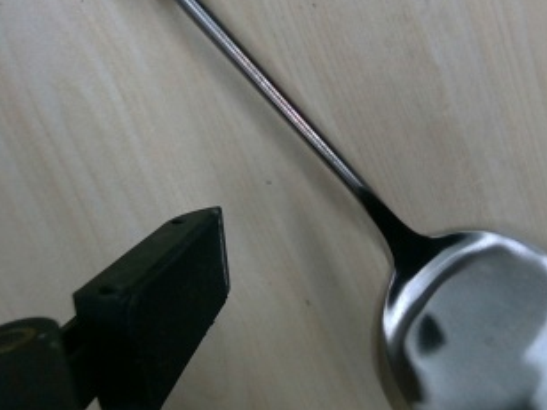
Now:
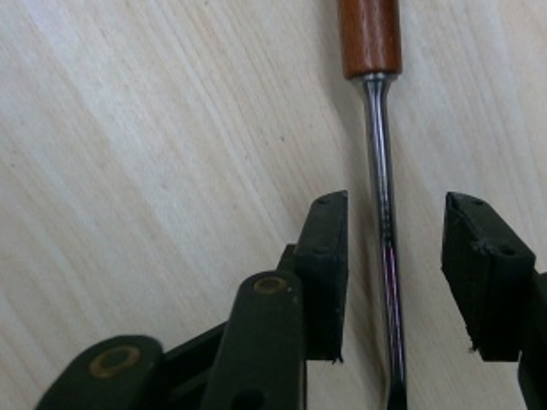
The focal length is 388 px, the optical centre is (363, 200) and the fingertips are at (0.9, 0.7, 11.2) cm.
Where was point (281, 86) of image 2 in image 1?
out of view
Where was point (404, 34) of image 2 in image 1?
out of view
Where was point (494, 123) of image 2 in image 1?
[497, 12]
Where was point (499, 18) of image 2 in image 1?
out of view
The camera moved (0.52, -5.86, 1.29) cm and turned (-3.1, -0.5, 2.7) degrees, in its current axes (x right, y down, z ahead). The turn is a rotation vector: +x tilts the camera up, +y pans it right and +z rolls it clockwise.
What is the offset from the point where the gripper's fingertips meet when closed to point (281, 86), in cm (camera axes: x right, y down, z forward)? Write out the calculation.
Match in image 1: out of view, so can't triangulate
Depth by eye ≈ 12.1 cm
Right of the camera = (x - centre x) × depth / focal length = (281 - 363) × 12.1 / 388 = -2.6 cm
Down from the camera = (y - centre y) × depth / focal length = (86 - 200) × 12.1 / 388 = -3.6 cm
Offset = (right, down, depth) - fingertips = (-2.6, -3.6, 12.1) - (0.9, 0.7, 11.2) = (-3.5, -4.3, 0.9) cm
Between the fingers? no
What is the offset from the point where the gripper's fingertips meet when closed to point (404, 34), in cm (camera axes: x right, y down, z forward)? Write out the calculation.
Match in image 1: out of view, so can't triangulate
Depth by eye ≈ 12.7 cm
Right of the camera = (x - centre x) × depth / focal length = (404 - 363) × 12.7 / 388 = 1.3 cm
Down from the camera = (y - centre y) × depth / focal length = (34 - 200) × 12.7 / 388 = -5.4 cm
Offset = (right, down, depth) - fingertips = (1.3, -5.4, 12.7) - (0.9, 0.7, 11.2) = (0.4, -6.1, 1.5) cm
Between the fingers? no
